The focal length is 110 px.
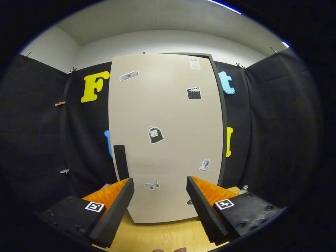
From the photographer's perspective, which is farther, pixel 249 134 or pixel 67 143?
pixel 249 134

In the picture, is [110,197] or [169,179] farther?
[169,179]

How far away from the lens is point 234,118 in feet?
3.064

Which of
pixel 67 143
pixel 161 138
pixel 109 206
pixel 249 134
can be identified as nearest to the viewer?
pixel 109 206

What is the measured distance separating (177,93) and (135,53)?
0.984 m

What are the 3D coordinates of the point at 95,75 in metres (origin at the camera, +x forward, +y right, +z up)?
(0.838, -0.672, 0.560)

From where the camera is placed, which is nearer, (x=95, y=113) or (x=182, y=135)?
(x=182, y=135)

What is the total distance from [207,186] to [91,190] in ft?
3.858

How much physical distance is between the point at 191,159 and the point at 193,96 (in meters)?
0.229

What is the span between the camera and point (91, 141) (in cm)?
81.7

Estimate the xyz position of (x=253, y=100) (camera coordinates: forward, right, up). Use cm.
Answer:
(87.8, 85.8, 29.6)

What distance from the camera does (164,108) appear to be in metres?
0.340

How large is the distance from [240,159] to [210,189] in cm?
113.3

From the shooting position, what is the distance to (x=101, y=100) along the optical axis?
85.1 cm

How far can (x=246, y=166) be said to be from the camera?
931 millimetres

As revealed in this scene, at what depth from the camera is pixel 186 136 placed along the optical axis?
0.347 metres

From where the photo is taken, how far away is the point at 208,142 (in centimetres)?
35.3

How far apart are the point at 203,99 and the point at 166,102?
12.5 cm

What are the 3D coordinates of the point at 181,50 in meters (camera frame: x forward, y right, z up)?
(0.933, 0.166, 0.898)

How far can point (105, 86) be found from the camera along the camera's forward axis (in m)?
0.856

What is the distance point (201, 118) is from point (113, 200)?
336 mm

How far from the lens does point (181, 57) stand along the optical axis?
35.2cm

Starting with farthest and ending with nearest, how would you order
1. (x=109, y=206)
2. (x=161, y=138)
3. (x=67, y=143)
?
1. (x=67, y=143)
2. (x=161, y=138)
3. (x=109, y=206)
